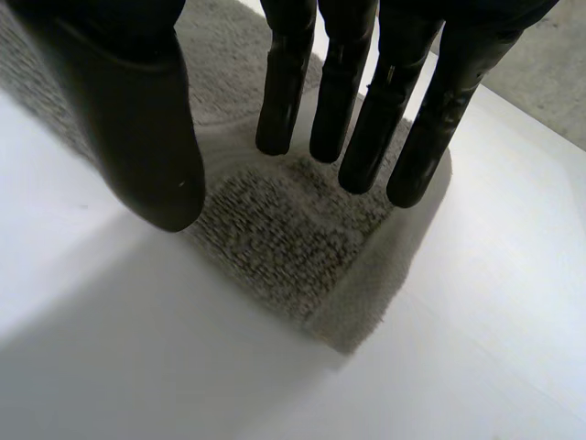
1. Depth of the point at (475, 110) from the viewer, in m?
0.457m, roughly.
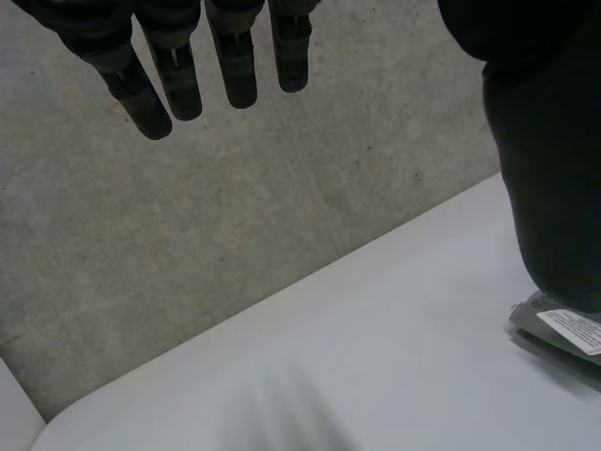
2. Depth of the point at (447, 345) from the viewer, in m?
0.343m, roughly.
